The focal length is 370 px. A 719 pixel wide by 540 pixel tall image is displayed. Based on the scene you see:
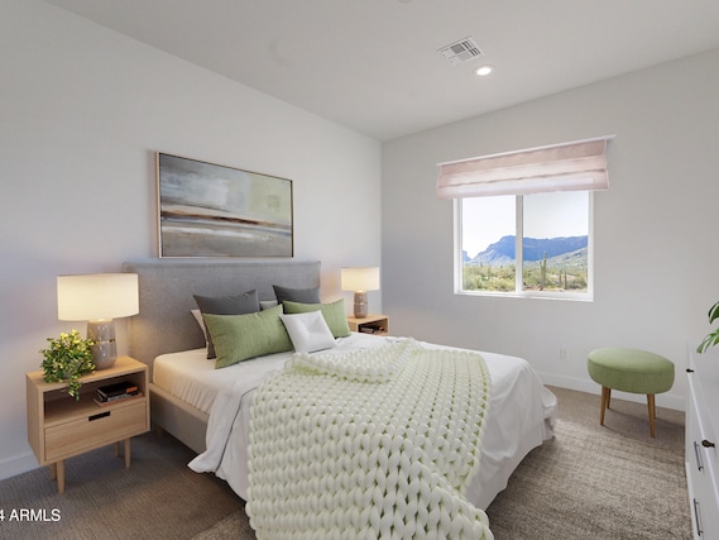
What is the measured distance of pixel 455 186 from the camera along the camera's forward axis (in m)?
3.99

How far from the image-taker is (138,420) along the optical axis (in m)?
2.17

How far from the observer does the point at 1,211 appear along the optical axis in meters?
2.11

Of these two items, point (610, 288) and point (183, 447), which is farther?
point (610, 288)

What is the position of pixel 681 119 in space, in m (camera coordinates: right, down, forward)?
(2.51, -1.17, 2.74)

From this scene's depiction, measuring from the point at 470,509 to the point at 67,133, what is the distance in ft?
9.54

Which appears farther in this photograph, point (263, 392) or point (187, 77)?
point (187, 77)

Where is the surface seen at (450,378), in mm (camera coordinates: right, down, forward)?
(467, 553, 1837)

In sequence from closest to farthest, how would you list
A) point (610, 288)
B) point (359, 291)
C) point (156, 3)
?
point (156, 3) → point (610, 288) → point (359, 291)

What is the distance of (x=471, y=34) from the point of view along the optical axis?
2.45 metres

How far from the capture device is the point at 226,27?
7.94ft

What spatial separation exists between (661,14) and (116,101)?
140 inches

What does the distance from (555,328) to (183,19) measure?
12.5 feet

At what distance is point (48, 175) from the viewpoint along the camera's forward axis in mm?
2252

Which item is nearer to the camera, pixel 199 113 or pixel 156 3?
pixel 156 3

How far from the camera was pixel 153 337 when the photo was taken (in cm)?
259

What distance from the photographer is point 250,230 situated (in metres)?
3.23

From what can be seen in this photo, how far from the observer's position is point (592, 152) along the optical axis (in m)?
3.12

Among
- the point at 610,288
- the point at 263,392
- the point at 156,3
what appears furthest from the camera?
the point at 610,288

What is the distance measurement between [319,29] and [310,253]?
198 cm

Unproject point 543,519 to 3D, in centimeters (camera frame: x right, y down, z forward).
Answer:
(87, 117, 168)

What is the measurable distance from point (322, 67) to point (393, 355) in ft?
7.50

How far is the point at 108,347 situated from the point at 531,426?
2510 millimetres
